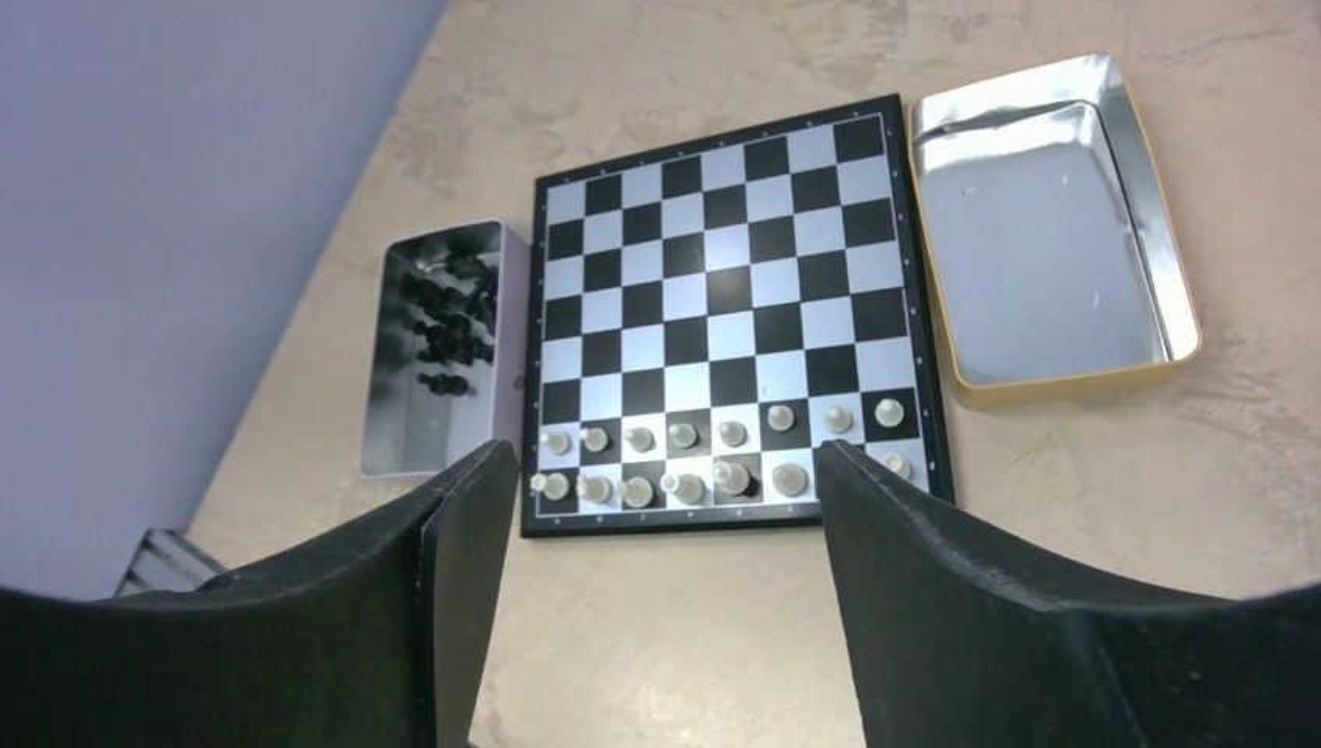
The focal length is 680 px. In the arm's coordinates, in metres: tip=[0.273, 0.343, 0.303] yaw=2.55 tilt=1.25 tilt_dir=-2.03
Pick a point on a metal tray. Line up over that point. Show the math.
Metal tray: at (1052, 253)
Going straight down, the gripper lands at: (846, 553)
Error right in the picture: about 0.138 m
Error up in the picture: about 0.171 m
Picture right, in the arm's axes = (cos(yaw), sin(yaw)) = (cos(2.55), sin(2.55)) = (-0.830, 0.558)
Picture up, in the arm's axes = (-sin(yaw), cos(yaw)) = (-0.558, -0.830)
Move = error right * picture right + error up * picture up = 0.138 * (-0.830, 0.558) + 0.171 * (-0.558, -0.830) = (-0.210, -0.065) m
Goal = tip + move = (0.273, 0.343) + (-0.210, -0.065) = (0.063, 0.278) m
Distance to move = sqrt((-0.210)^2 + (-0.065)^2) = 0.220 m
Lined up before moving (within 0.02 m)? 0.220 >= 0.02, so no
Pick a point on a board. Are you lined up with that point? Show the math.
Board: at (726, 303)
Going straight down, the gripper lands at: (846, 553)
Error right in the picture: about -0.062 m
Error up in the picture: about 0.164 m
Picture right, in the arm's axes = (cos(yaw), sin(yaw)) = (cos(2.55), sin(2.55)) = (-0.830, 0.558)
Picture up, in the arm's axes = (-sin(yaw), cos(yaw)) = (-0.558, -0.830)
Move = error right * picture right + error up * picture up = -0.062 * (-0.830, 0.558) + 0.164 * (-0.558, -0.830) = (-0.040, -0.171) m
Goal = tip + move = (0.273, 0.343) + (-0.040, -0.171) = (0.233, 0.172) m
Distance to move = sqrt((-0.040)^2 + (-0.171)^2) = 0.176 m
Lined up (within 0.02 m)? 0.176 >= 0.02, so no
